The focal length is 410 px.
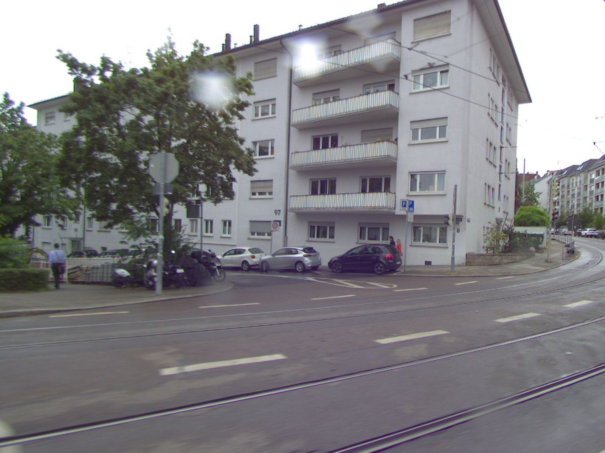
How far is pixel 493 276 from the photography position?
51.5 ft

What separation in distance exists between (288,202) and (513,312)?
68.5 feet

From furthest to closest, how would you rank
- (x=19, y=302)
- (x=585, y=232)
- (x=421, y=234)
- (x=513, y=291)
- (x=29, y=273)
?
(x=585, y=232), (x=421, y=234), (x=29, y=273), (x=513, y=291), (x=19, y=302)

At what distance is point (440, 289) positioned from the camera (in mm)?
11919

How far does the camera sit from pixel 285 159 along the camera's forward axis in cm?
2901

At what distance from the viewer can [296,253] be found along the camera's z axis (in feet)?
77.8

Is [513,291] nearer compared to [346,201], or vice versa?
[513,291]

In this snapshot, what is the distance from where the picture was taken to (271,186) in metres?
29.4

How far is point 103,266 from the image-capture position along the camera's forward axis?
19.1m

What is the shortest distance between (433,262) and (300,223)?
964 cm

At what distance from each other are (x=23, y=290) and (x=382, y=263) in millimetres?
14835

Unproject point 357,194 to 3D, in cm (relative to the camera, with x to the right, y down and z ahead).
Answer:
(330, -180, 2408)

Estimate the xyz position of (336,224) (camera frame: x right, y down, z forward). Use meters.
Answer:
(2.25, -0.12, 26.59)

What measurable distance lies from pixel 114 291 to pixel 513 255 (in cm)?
2066

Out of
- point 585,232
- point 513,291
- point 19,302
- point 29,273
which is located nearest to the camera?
point 19,302

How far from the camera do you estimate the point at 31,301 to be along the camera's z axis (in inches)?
378

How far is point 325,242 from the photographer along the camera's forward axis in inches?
1065

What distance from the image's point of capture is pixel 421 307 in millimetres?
8987

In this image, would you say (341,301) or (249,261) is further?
(249,261)

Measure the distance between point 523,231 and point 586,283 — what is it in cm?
2292

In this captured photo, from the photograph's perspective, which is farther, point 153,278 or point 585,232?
point 585,232

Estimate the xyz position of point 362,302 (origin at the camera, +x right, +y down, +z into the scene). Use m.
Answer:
(1.44, 1.74, 9.57)

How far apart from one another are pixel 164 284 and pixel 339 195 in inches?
523
